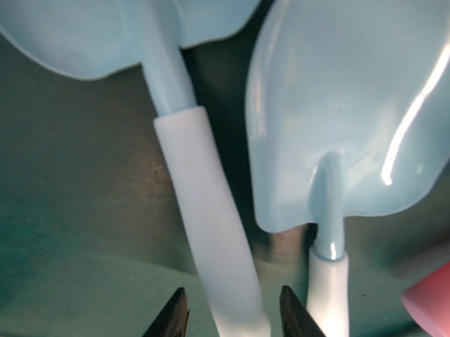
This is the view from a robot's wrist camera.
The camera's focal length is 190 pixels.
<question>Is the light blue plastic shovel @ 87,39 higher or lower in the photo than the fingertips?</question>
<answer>Higher.</answer>
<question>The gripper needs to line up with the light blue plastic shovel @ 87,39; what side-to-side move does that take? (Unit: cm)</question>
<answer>Left 4.3 centimeters.</answer>
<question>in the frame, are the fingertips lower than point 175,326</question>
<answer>No.</answer>
